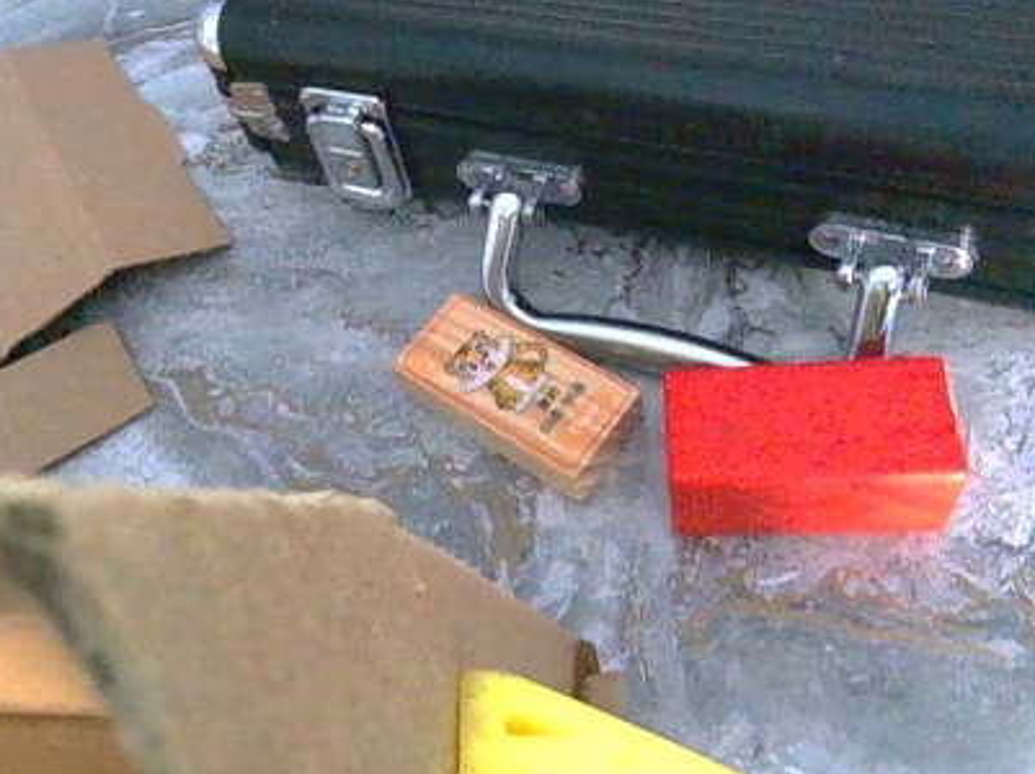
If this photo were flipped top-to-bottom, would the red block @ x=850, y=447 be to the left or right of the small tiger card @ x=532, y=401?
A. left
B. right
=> B
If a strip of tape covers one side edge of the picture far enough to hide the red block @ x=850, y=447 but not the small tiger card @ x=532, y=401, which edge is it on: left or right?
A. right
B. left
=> A
